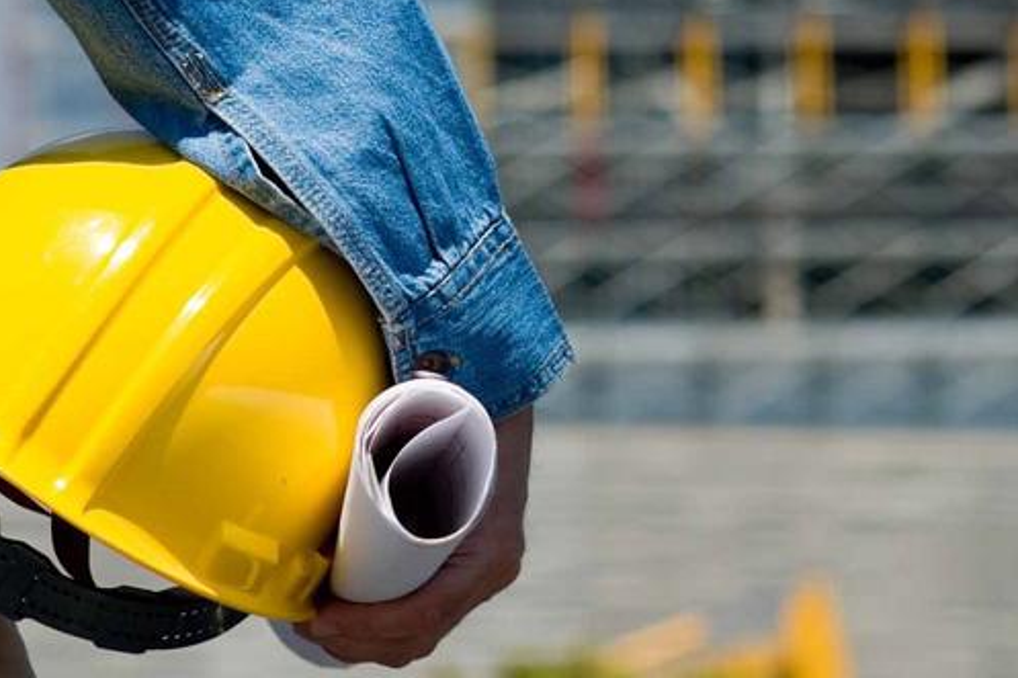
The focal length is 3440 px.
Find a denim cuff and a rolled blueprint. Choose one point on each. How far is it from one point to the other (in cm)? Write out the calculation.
Denim cuff: pixel (486, 326), depth ≈ 161.4 cm
Rolled blueprint: pixel (408, 494), depth ≈ 163.8 cm
Difference across the image ≈ 8.8 cm
Depth difference = 163.8 - 161.4 = 2.4 cm
Total distance = √(difference across the image² + depth difference²) = √(8.8² + 2.4²) = 9.1 cm
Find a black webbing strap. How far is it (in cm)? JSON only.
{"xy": [23, 564], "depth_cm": 162.4}
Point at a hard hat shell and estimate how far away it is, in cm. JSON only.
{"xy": [142, 363], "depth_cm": 157.6}
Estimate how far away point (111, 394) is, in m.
1.574
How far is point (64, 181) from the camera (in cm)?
163.9
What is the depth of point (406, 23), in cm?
160.5
